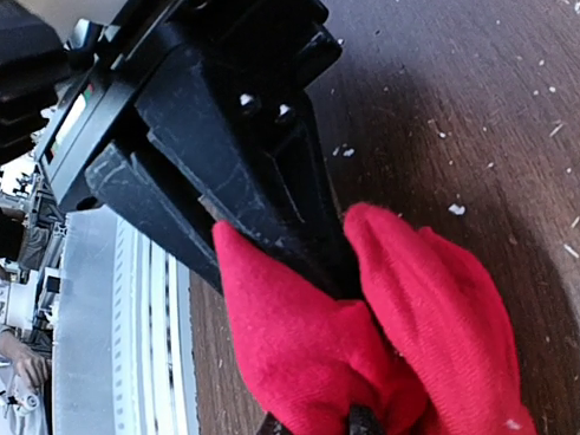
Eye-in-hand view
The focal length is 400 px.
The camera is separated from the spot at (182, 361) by 20.6 centimetres.
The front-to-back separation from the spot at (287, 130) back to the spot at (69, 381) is 32.1 centimetres.
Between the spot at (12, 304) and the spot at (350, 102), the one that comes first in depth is the spot at (350, 102).
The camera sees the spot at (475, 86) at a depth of 10.4 centimetres.
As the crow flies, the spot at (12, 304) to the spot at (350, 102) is 97.2 centimetres.
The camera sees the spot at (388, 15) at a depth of 14.0 centimetres.
